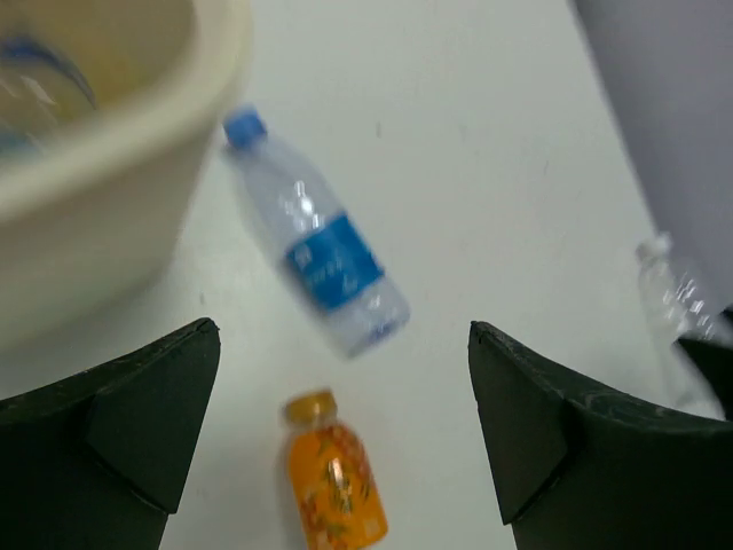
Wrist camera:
Operator: To pick up the blue label @ x=335, y=264, how wide is it across? Reply in plain English.
Robot: Roughly 6.3 centimeters.
Operator: How wide do my fingers need to spread to hold the blue cap @ x=245, y=128? Reply in plain English.
Robot: Around 3.4 centimeters, I'd say.
Operator: Distance from the blue label @ x=335, y=264 to the bottle @ x=339, y=504? Reply in plain English.
Robot: They're about 18.3 centimeters apart.
